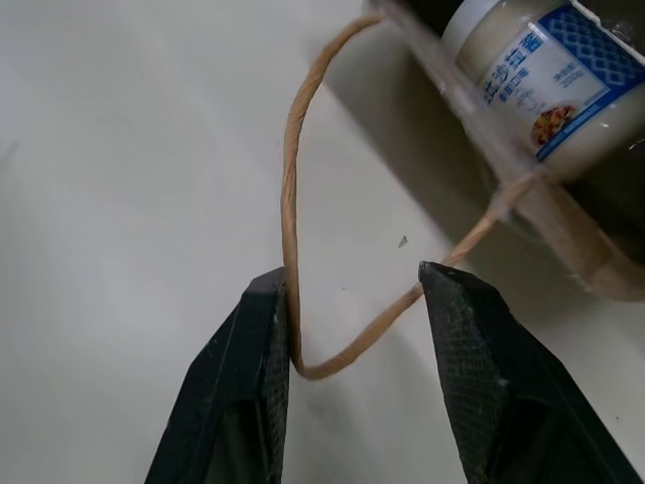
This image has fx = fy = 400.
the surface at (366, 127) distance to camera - 184 millimetres.
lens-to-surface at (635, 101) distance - 114 millimetres.
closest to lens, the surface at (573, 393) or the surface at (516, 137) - The surface at (573, 393).
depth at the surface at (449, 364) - 80 millimetres.
